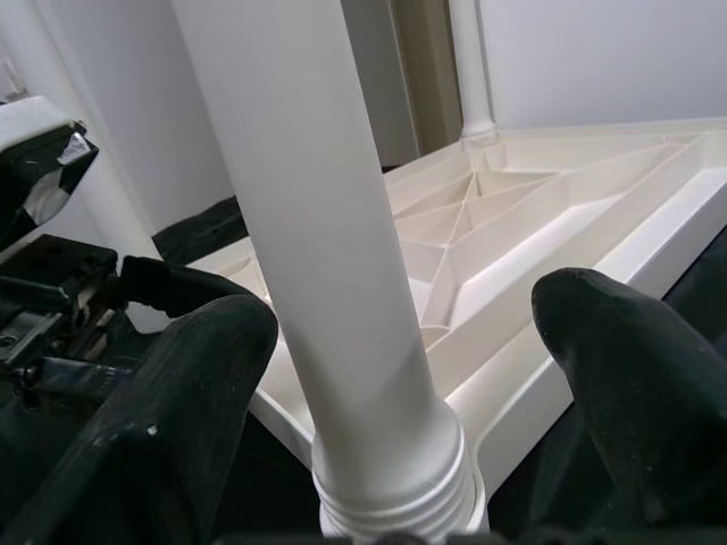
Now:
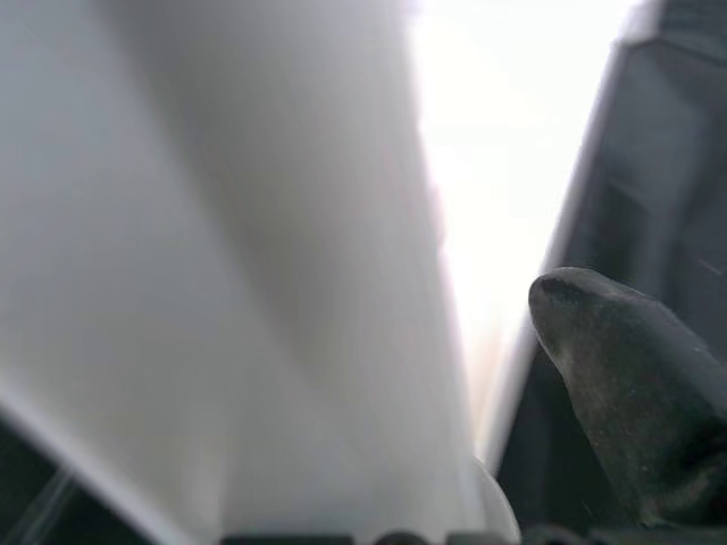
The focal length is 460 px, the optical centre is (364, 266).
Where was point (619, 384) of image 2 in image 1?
on the gripper
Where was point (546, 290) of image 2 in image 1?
on the gripper
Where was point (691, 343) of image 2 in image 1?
on the gripper
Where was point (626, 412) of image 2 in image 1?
on the gripper
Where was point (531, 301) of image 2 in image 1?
on the gripper
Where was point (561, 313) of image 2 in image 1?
on the gripper
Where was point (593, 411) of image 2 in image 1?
on the gripper
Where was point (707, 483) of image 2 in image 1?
on the gripper
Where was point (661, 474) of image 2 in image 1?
on the gripper
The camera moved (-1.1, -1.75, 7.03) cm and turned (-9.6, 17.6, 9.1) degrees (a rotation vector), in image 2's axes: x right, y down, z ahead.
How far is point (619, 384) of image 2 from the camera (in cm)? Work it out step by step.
Match in image 1: it moves with the camera, so can't triangulate
Depth ≈ 7.4 cm
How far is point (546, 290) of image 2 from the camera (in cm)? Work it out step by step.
Match in image 1: it moves with the camera, so can't triangulate
Depth ≈ 9.3 cm
